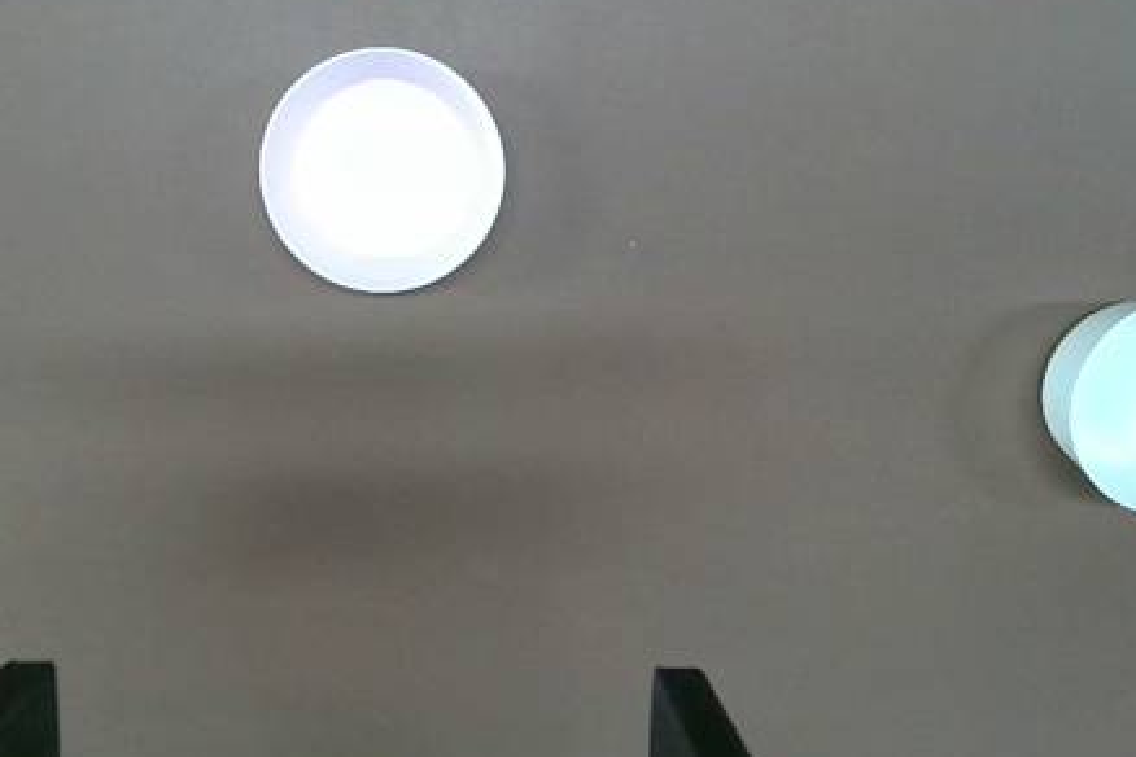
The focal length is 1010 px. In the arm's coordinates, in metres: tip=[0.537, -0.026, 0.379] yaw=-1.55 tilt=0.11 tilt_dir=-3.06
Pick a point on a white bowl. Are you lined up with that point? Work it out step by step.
White bowl: pixel (382, 167)
Spot straight below the gripper: (399, 284)
Offset right in the picture ≈ -0.008 m
Offset up in the picture ≈ 0.061 m
Picture right, in the arm's axes = (cos(yaw), sin(yaw)) = (cos(-1.55), sin(-1.55)) = (0.021, -1.000)
Picture up, in the arm's axes = (-sin(yaw), cos(yaw)) = (1.000, 0.021)
Move = offset right × picture right + offset up × picture up = -0.008 × (0.021, -1.000) + 0.061 × (1.000, 0.021) = (0.061, 0.009) m
Goal = tip + move = (0.537, -0.026) + (0.061, 0.009) = (0.598, -0.017) m
Distance to move = √(0.061² + 0.009²) = 0.062 m
Lined up (within 0.02 m)? 0.062 ≥ 0.02, so no
